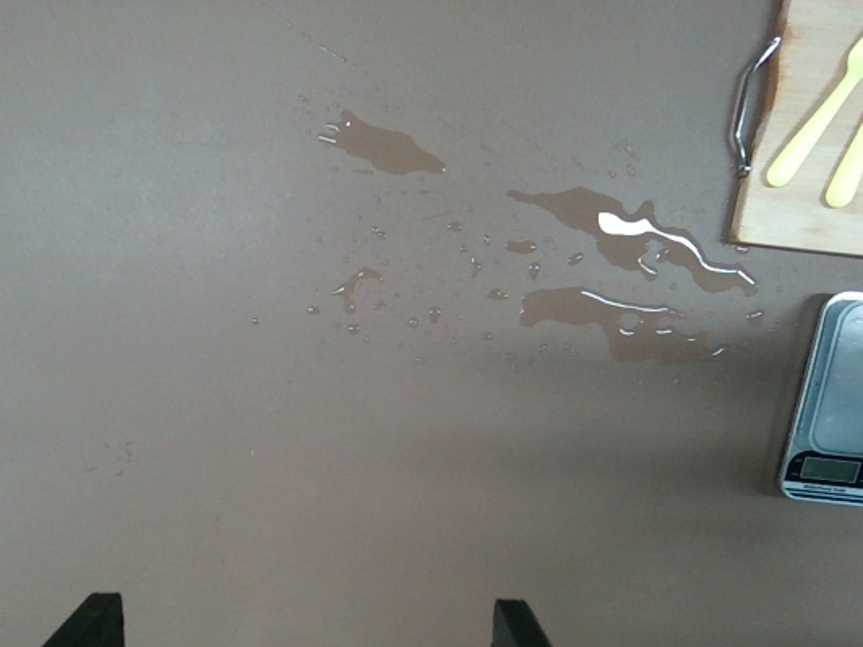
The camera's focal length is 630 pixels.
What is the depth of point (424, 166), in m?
0.580
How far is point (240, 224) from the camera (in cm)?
59.5
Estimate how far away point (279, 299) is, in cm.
60.9
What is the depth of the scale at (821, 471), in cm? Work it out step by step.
True span ≈ 18.4 cm
Edge pixels: (821, 313), (821, 500)
Span in the image = 500 - 313 = 187 px
Depth = focal length * true span / span in the image = 630 * 18.4 / 187 = 62.0 cm
